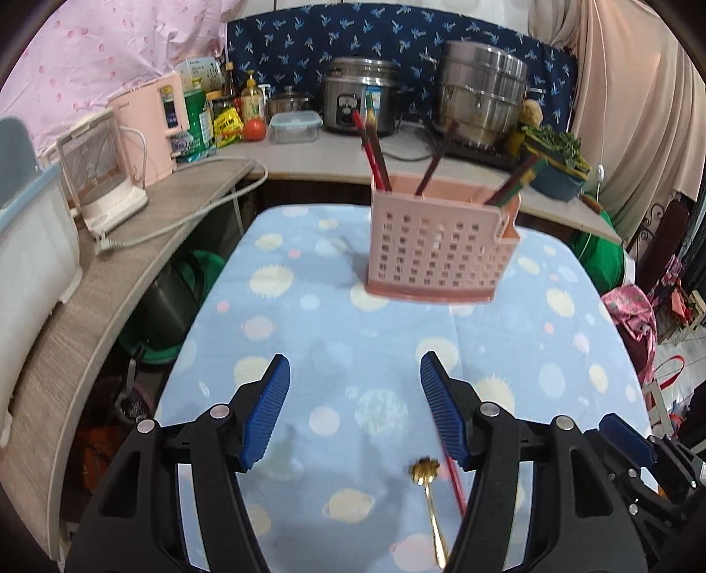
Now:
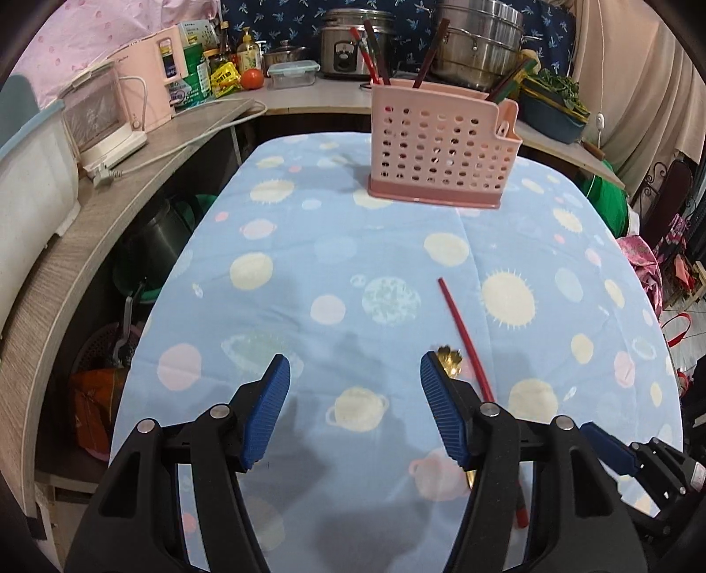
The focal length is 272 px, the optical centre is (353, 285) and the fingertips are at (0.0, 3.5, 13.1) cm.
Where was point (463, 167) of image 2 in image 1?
[459, 269]
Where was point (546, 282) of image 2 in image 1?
[530, 383]
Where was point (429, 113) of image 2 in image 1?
[429, 220]
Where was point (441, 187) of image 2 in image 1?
[437, 287]
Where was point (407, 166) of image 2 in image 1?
[404, 269]
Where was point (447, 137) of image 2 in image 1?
[445, 242]
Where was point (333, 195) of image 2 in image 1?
[331, 291]
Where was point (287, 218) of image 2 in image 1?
[286, 318]
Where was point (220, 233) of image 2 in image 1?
[222, 327]
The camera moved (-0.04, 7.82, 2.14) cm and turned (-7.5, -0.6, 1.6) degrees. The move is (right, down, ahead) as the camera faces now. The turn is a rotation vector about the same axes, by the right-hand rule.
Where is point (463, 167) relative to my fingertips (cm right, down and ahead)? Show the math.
Same point in image 1: (459, 269)
Lens distortion: too large to triangulate
Depth by eye ≈ 28.4 cm
Right of the camera ≈ 13.0 cm
Down from the camera ≈ -14.1 cm
From the fingertips = (right, down, depth) - fingertips = (13.0, -14.1, 28.4) - (0.0, 3.5, 13.1) = (13.0, -17.6, 15.3) cm
Between the fingers? no
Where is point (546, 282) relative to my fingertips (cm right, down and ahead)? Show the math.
Same point in image 1: (530, 383)
Lens distortion: too large to triangulate
Depth by eye ≈ 24.9 cm
Right of the camera ≈ 21.7 cm
Down from the camera ≈ -0.3 cm
From the fingertips = (right, down, depth) - fingertips = (21.7, -0.3, 24.9) - (0.0, 3.5, 13.1) = (21.7, -3.8, 11.8) cm
Between the fingers? no
